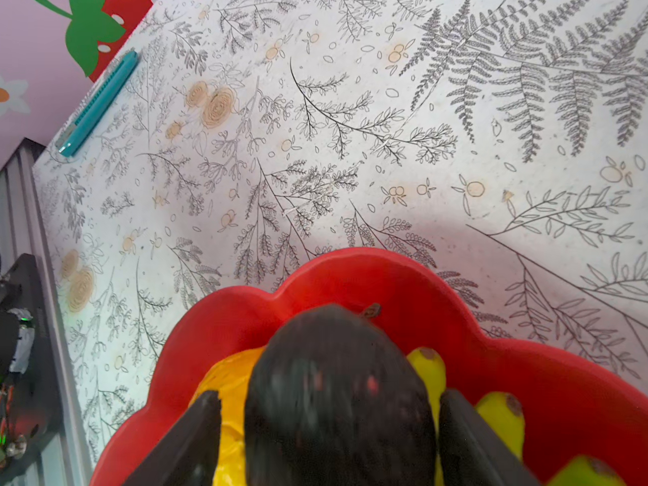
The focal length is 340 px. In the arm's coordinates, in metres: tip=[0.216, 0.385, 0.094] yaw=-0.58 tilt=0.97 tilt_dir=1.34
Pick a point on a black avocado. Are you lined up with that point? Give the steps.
Black avocado: pixel (338, 410)
Spot straight below the gripper: (331, 412)
Error right in the picture ≈ 0.009 m
Error up in the picture ≈ 0.002 m
Picture right, in the arm's axes = (cos(yaw), sin(yaw)) = (cos(-0.58), sin(-0.58)) = (0.836, -0.548)
Picture up, in the arm's axes = (-sin(yaw), cos(yaw)) = (0.548, 0.836)
Move = error right × picture right + error up × picture up = 0.009 × (0.836, -0.548) + 0.002 × (0.548, 0.836) = (0.009, -0.003) m
New position = tip + move = (0.216, 0.385) + (0.009, -0.003) = (0.225, 0.382) m
Length of the move = √(0.009² + (-0.003)²) = 0.009 m
Lined up (within 0.02 m)? 0.009 < 0.02, so yes
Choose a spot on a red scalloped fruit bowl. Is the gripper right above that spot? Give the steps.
Red scalloped fruit bowl: pixel (585, 395)
Spot straight below the gripper: (331, 412)
Error right in the picture ≈ 0.066 m
Error up in the picture ≈ 0.006 m
Picture right, in the arm's axes = (cos(yaw), sin(yaw)) = (cos(-0.58), sin(-0.58)) = (0.836, -0.548)
Picture up, in the arm's axes = (-sin(yaw), cos(yaw)) = (0.548, 0.836)
Move = error right × picture right + error up × picture up = 0.066 × (0.836, -0.548) + 0.006 × (0.548, 0.836) = (0.058, -0.031) m
New position = tip + move = (0.216, 0.385) + (0.058, -0.031) = (0.274, 0.354) m
Length of the move = √(0.058² + (-0.031)²) = 0.066 m
Lined up (within 0.02 m)? 0.066 ≥ 0.02, so no
